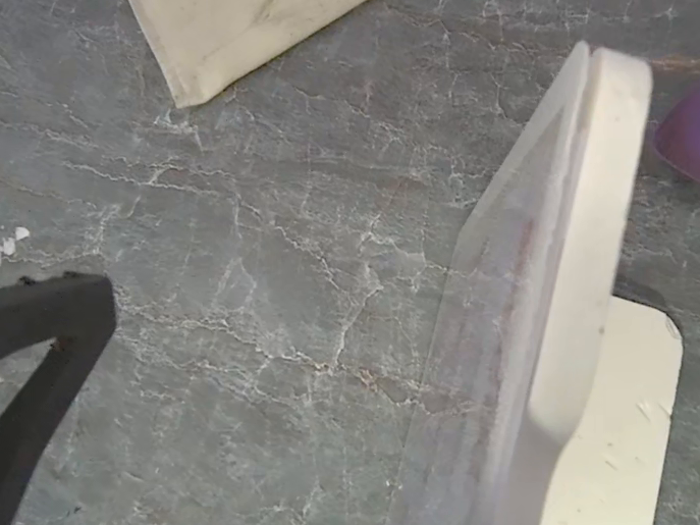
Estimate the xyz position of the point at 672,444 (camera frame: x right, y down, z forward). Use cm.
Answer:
(13.5, 7.0, 27.5)

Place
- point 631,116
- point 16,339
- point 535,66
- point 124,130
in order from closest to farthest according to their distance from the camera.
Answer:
point 631,116, point 16,339, point 535,66, point 124,130

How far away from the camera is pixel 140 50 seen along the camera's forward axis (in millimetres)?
399

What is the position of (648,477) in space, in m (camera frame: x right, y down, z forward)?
(0.123, 0.082, 0.273)

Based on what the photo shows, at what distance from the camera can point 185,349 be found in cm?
35.4

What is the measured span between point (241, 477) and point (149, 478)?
0.046 m

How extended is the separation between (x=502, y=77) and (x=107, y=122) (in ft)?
0.718

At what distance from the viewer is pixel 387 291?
0.325 metres

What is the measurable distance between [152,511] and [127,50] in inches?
9.00

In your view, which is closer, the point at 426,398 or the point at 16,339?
the point at 16,339

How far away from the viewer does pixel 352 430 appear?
0.319 m

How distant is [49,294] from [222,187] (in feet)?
0.709

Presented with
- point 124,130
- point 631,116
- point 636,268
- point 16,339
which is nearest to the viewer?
point 631,116

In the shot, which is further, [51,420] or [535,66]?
[535,66]

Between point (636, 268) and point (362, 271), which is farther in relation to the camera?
point (362, 271)

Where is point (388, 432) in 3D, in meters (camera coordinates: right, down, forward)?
(0.020, 0.070, 0.314)

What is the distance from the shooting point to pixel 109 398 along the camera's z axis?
0.362 metres

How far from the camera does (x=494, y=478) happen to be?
0.091 metres

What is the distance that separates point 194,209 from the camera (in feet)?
1.205

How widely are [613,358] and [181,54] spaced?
0.269m

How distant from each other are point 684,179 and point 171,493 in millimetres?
271

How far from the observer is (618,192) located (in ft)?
0.298

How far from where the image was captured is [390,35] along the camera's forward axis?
1.150 feet
